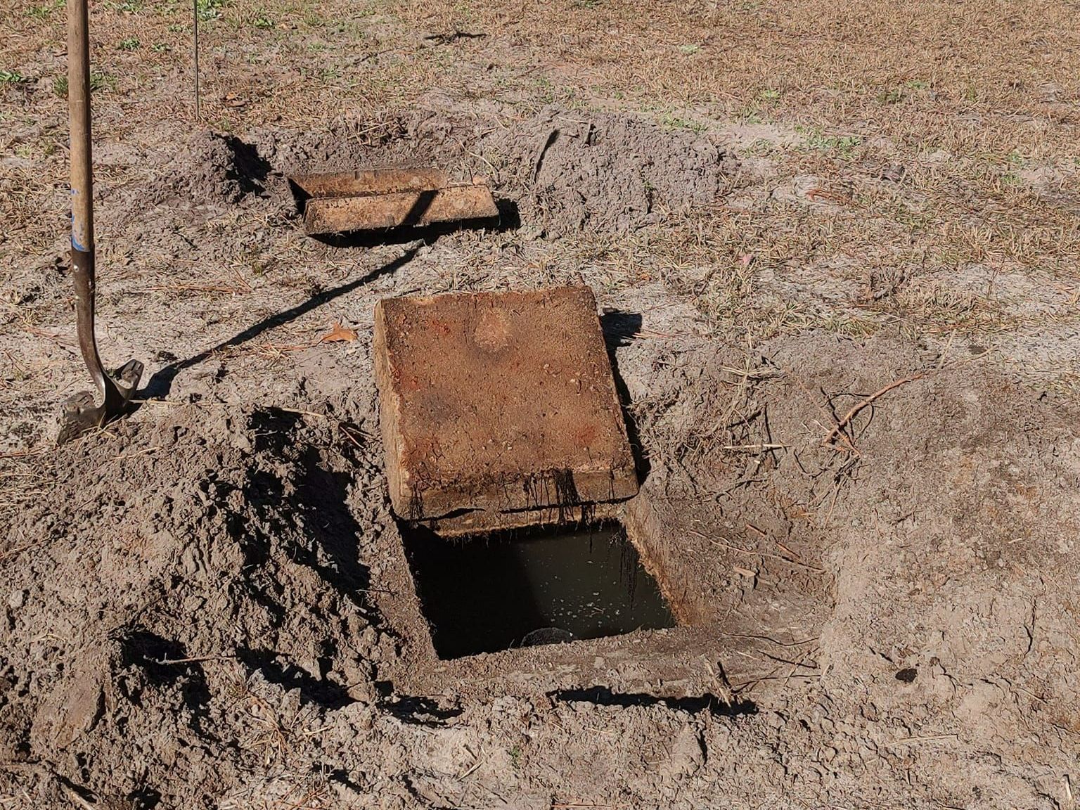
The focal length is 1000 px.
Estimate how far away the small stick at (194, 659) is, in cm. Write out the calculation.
Edges: (155, 663), (234, 656)
Actual span ≈ 26.4 cm
Span in pixels = √((234 - 155)² + (663 - 656)²) = 79 px
Distance from the camera = focal length · actual span / span in pixels = 1000 · 26.4 / 79 = 334.2 cm
